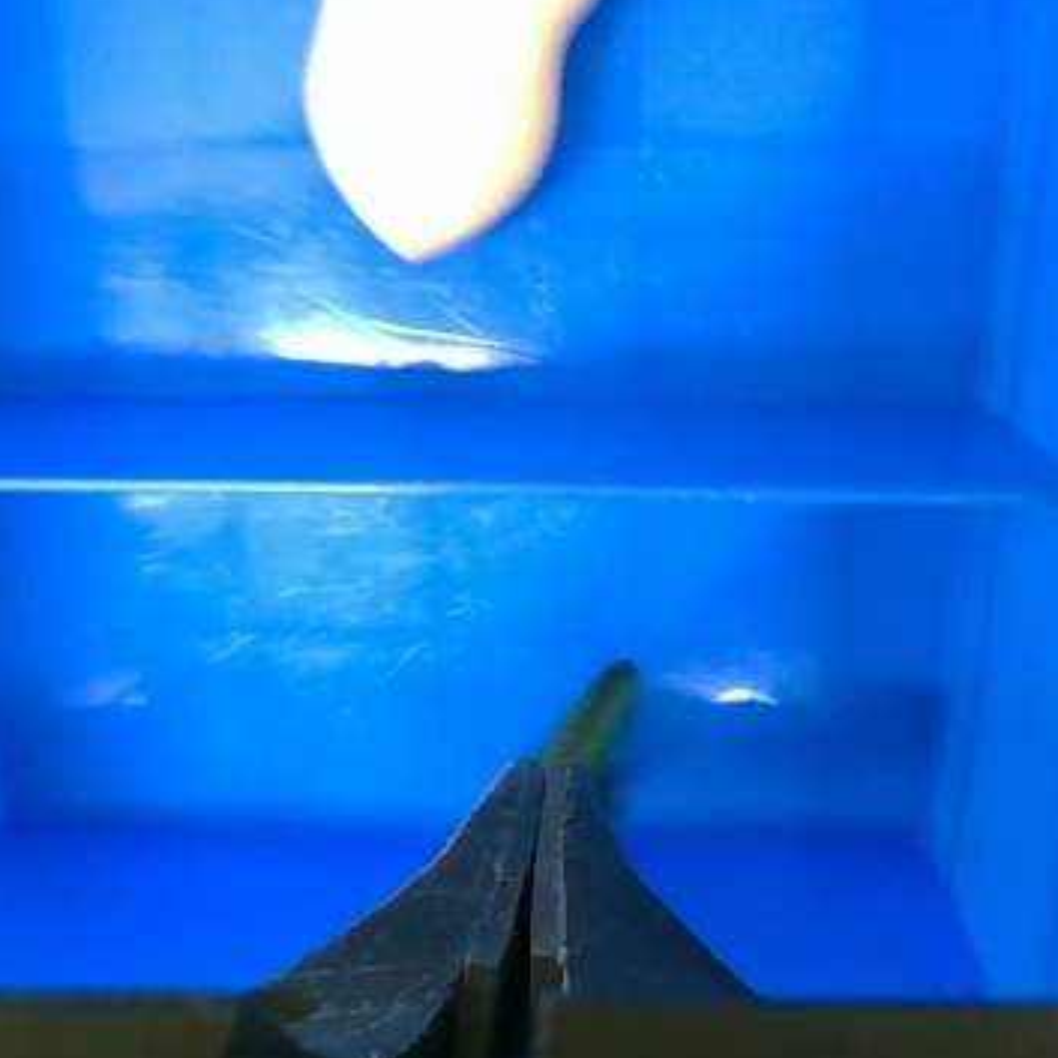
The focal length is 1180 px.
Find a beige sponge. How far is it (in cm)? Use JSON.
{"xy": [433, 64], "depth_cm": 15.4}
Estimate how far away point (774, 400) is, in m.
0.188
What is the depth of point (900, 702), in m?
0.206
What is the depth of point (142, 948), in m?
0.200
